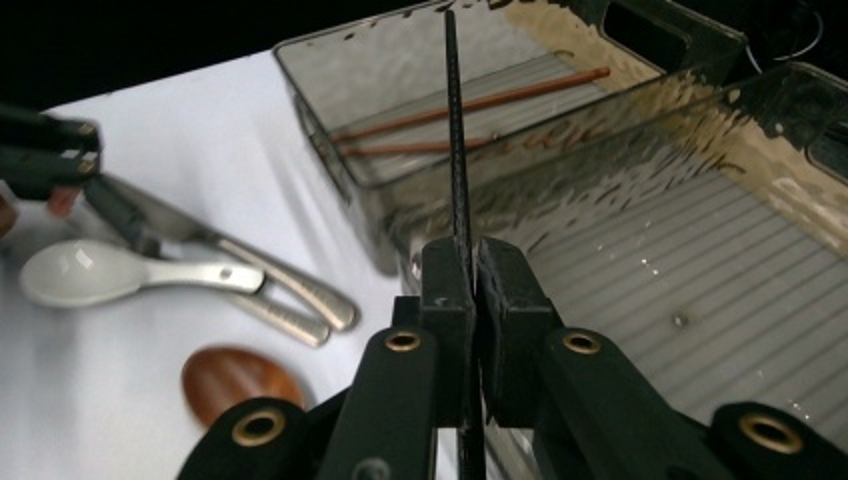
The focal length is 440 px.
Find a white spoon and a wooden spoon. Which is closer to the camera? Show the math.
White spoon: at (83, 273), depth: about 25.3 cm
Wooden spoon: at (231, 375), depth: about 20.5 cm
Comparison: 20.5 < 25.3
Closer to the camera: wooden spoon
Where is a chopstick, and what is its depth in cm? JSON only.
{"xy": [525, 93], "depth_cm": 35.3}
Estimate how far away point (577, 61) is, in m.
0.388
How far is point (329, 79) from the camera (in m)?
0.316
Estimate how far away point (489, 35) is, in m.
0.353
